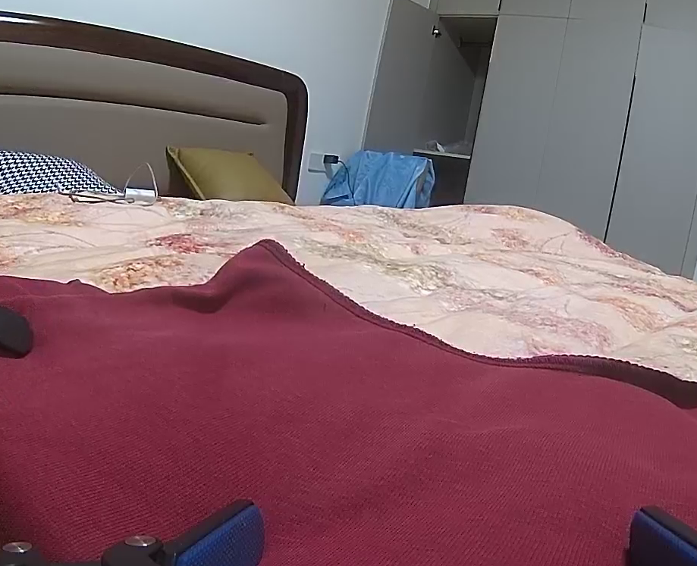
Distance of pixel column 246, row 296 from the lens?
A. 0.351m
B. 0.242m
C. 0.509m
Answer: A
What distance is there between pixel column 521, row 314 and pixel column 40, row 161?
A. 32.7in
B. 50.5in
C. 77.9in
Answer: B
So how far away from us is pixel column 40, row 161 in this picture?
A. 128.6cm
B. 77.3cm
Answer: A
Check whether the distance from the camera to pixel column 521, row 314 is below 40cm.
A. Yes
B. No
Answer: B
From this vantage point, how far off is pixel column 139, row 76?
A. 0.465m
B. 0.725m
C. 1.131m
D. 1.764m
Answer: D
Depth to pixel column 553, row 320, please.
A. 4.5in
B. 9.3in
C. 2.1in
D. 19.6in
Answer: D
